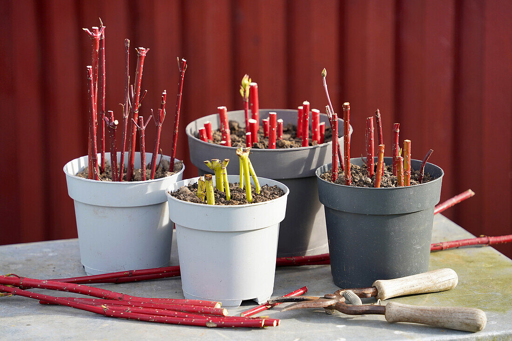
closer: the wide shallow gray pot seen at x=282, y=170 or point x=57, y=200	the wide shallow gray pot seen at x=282, y=170
distance from the rusty metal tool seen at x=394, y=308 to the red dogwood branch seen at x=102, y=98	0.362 meters
dist the pot rim seen at x=259, y=149 to the wide shallow gray pot seen at x=282, y=170	0.034 meters
closer one (the pot rim seen at x=259, y=149, the rusty metal tool)	the rusty metal tool
the red dogwood branch seen at x=102, y=98 depth from viewpoint	0.892 meters
point x=409, y=122 distance from lens	1.236 meters
